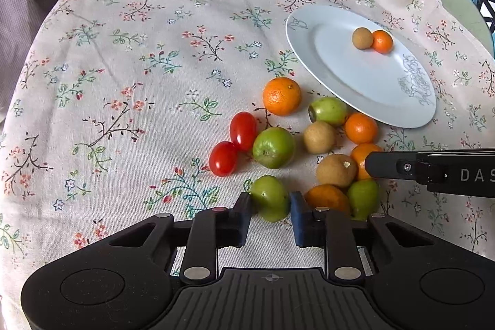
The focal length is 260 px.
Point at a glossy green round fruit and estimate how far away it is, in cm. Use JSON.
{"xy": [269, 194], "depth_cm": 15.2}
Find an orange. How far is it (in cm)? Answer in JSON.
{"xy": [282, 91], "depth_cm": 20.1}
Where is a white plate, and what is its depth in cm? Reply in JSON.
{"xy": [390, 88], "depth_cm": 27.0}
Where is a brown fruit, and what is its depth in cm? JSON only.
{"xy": [338, 169], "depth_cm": 17.6}
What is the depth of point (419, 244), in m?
0.073
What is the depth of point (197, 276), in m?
0.059
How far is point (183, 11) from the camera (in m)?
0.262
